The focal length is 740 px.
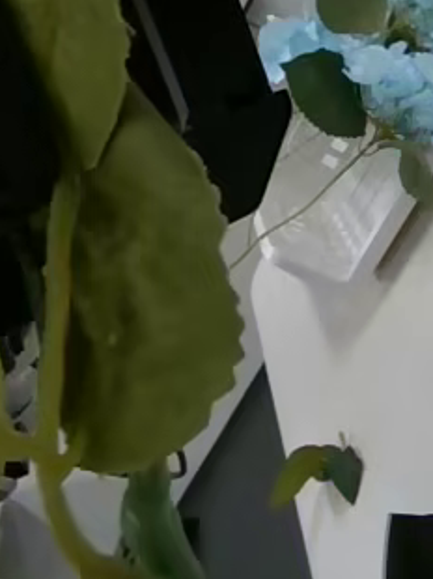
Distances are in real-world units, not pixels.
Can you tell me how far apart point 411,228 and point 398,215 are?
0.04 meters

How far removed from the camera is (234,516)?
2901mm

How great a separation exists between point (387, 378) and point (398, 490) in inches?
4.39

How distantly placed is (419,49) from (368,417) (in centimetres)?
38.4

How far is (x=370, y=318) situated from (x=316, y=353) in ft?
0.36

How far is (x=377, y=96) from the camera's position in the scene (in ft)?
2.18

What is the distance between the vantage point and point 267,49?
0.81m

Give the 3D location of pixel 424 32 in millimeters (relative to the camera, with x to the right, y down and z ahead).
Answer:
(224, -276, 748)

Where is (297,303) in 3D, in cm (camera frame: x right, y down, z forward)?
(10.7, 1.6, 96.5)

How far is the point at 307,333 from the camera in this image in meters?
0.90

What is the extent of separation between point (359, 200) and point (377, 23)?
0.714 ft

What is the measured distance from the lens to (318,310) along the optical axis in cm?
90.0

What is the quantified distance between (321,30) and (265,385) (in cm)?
239.8

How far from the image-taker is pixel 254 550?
8.654ft

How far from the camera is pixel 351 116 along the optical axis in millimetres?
676

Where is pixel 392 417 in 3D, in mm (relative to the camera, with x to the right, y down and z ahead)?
(157, 112, 663)

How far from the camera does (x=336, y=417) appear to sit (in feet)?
2.48

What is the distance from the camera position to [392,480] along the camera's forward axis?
24.76 inches
